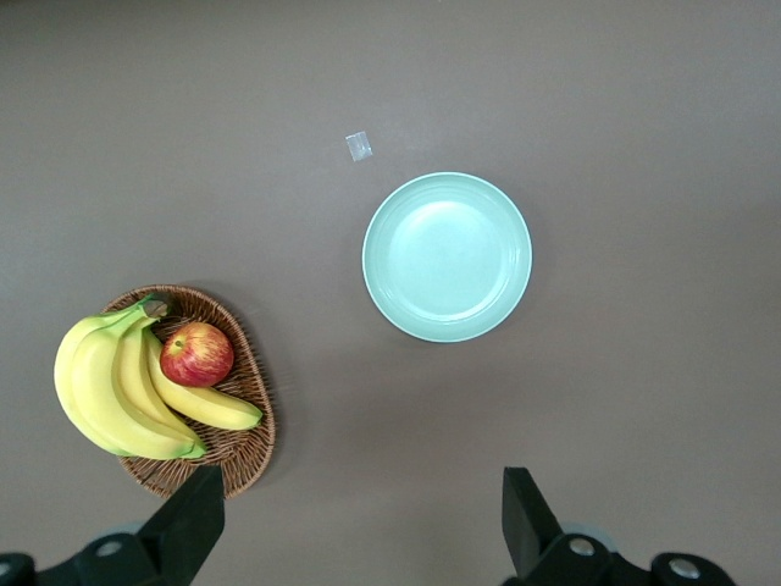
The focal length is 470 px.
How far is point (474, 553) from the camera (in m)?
0.625
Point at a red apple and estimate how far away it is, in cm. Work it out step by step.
Pixel: (197, 357)
Opposite edges: (173, 380), (222, 332)
Apparent size = sqrt((222 - 173)^2 + (380 - 332)^2) = 69 px
Real size: about 7.4 cm
Depth = focal length * real size / apparent size = 470 * 7.4 / 69 = 50.4 cm
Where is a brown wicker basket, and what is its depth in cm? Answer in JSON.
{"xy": [242, 452], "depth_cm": 58.9}
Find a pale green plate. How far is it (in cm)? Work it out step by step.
Pixel: (446, 243)
Opposite edges: (447, 172), (447, 341)
Apparent size = 341 - 172 = 169 px
Real size: about 19.7 cm
Depth = focal length * real size / apparent size = 470 * 19.7 / 169 = 54.8 cm
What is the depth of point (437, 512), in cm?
61.7
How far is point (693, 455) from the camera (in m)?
0.605
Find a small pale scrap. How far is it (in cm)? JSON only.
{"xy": [359, 145], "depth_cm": 55.5}
